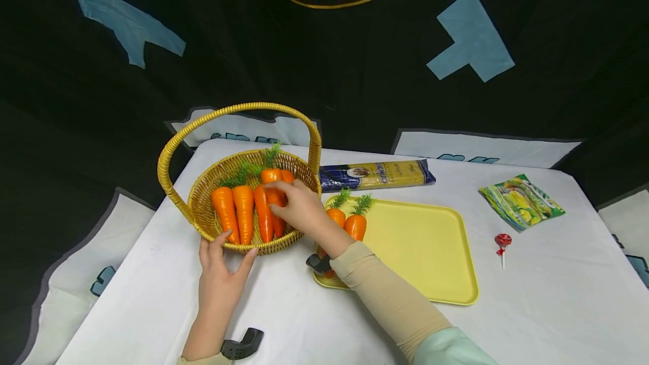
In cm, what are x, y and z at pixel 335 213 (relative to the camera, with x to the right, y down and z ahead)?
(0.8, 7.2, 50.6)

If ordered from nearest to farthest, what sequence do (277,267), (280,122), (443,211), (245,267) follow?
(245,267) < (277,267) < (443,211) < (280,122)

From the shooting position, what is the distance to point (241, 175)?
53.9 cm

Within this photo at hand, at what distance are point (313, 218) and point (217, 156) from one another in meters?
0.404

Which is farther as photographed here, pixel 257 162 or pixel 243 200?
pixel 257 162

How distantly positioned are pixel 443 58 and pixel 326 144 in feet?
1.081

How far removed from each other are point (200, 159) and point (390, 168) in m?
0.488

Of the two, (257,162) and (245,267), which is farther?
(257,162)

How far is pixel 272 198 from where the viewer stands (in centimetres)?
47.1

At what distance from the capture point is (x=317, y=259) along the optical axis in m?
0.425

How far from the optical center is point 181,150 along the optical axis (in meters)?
0.618

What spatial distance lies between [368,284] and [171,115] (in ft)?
1.864

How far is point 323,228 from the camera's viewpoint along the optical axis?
38.6cm

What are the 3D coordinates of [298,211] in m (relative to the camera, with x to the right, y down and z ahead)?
(-0.054, 0.054, 0.404)

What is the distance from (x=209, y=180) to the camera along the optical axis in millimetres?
521

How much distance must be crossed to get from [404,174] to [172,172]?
1.807 ft

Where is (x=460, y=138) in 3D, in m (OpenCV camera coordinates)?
(0.326, -0.123, 0.623)

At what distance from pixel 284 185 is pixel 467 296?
0.398 metres

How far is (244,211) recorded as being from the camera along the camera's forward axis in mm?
497

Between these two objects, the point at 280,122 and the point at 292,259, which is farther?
the point at 280,122

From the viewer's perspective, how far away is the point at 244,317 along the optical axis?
0.415 meters

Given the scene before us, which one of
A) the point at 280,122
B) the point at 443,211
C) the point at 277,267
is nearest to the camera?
the point at 277,267

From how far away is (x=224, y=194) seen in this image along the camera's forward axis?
20.16 inches
